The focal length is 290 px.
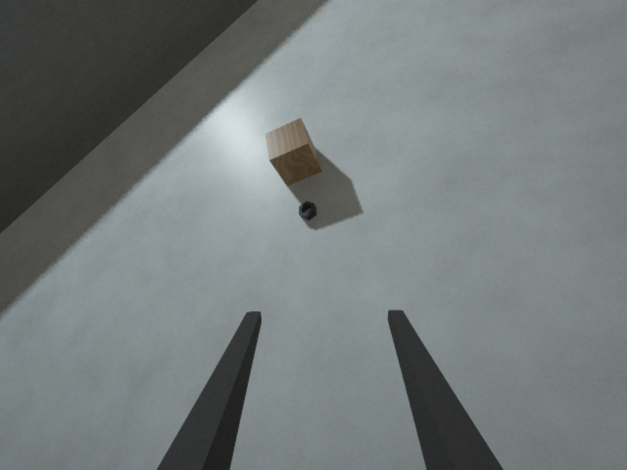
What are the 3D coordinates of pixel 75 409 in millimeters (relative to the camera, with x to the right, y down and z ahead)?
(-182, 134, 221)

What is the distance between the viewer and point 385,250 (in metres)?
0.20

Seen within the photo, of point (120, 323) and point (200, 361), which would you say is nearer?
point (200, 361)

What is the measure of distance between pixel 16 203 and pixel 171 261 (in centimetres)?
45.4

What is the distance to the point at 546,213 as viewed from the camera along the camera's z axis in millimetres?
172

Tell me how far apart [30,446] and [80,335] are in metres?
0.08

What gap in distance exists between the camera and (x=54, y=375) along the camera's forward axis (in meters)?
0.24

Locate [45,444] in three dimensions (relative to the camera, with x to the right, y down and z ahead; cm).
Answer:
(-20.0, 15.6, 21.5)

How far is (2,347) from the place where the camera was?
28.7 centimetres

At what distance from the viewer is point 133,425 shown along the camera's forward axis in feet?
0.65

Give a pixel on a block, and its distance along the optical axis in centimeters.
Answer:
[292, 152], 22.8 centimeters

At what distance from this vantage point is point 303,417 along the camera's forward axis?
0.17m

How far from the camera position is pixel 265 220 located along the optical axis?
247mm

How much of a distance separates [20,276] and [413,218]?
1.440 ft

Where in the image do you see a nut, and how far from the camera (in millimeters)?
(305, 208), 234 millimeters

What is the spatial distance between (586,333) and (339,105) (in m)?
0.25

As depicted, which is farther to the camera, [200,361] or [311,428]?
[200,361]

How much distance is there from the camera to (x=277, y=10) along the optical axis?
1.475 feet

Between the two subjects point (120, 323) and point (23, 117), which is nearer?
point (120, 323)
